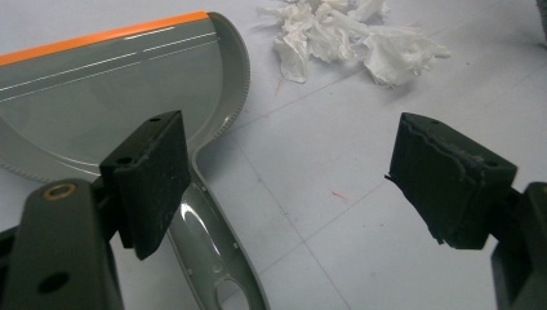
Of the two, pixel (454, 136) and pixel (80, 45), the one nearest the camera is pixel (454, 136).
The distance from the camera to the dustpan at (116, 110) is 196 mm.
Along the camera's viewing axis, pixel (520, 189) is 221 mm out.
Judging by eye, pixel (444, 69) is 274 mm from the camera.
The distance between the lens and pixel (176, 22) is 232 mm.
The real-world distance between the dustpan at (116, 110) and pixel (444, 69) is approximately 294 mm.
Pixel (440, 237) lies at roughly 84 mm from the camera.
Looking through the camera, pixel (32, 57) is about 201 mm away.
